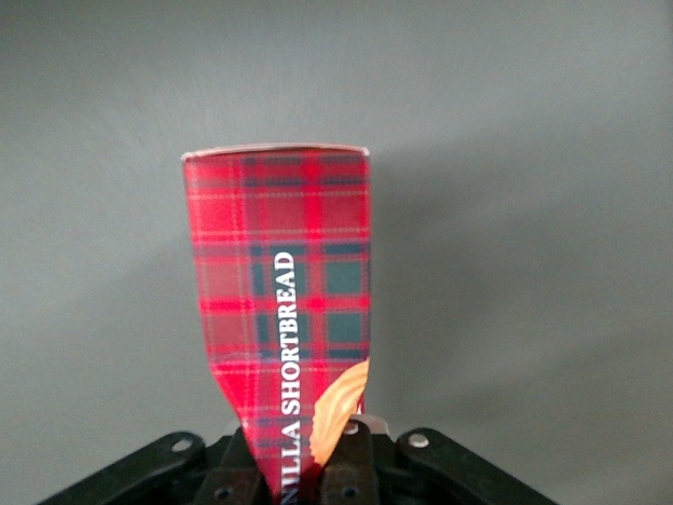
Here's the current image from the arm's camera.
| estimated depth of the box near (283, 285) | 8.7 centimetres |
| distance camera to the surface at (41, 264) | 30.6 centimetres |
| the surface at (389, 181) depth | 29.9 centimetres |
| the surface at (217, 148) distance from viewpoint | 29.2 centimetres |
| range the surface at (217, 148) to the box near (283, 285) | 23.1 centimetres |
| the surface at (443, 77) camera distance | 28.5 centimetres |
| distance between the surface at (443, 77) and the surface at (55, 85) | 26.1 centimetres |
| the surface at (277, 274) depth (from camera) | 8.6 centimetres |
